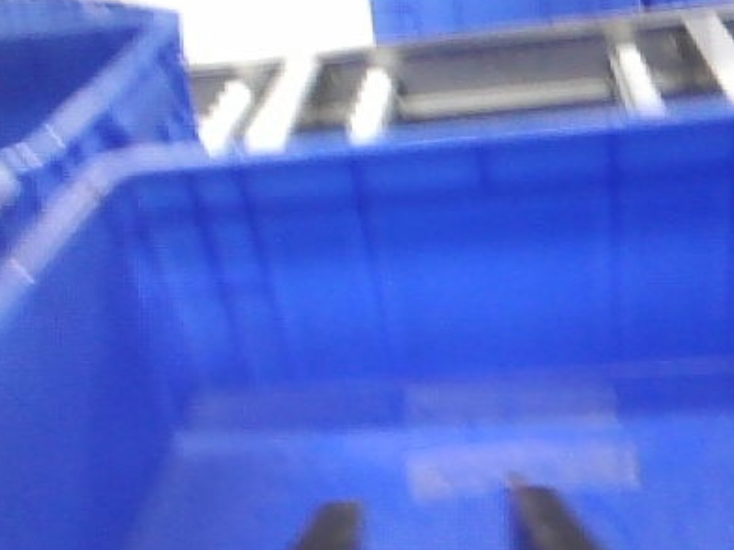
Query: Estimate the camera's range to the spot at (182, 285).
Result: about 56.2 centimeters
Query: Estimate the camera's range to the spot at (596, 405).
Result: about 53.8 centimeters
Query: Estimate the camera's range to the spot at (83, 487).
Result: about 45.4 centimeters
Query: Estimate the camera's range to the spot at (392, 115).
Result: about 113.8 centimeters
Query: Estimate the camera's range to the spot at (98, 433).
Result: about 47.5 centimeters
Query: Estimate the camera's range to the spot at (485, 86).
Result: about 117.9 centimeters
